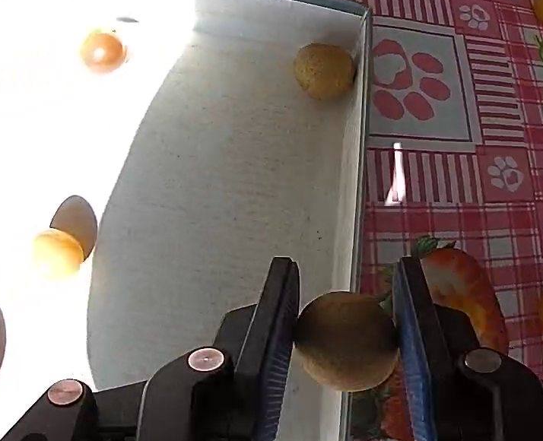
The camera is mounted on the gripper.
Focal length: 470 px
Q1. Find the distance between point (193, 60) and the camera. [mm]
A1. 204

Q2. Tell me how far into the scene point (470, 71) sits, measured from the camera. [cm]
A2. 21.6

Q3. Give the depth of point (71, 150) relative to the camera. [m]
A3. 0.191

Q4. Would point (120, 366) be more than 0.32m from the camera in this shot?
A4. No

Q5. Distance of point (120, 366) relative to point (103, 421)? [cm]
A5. 10.3

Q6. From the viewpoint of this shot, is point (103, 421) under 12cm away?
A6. Yes

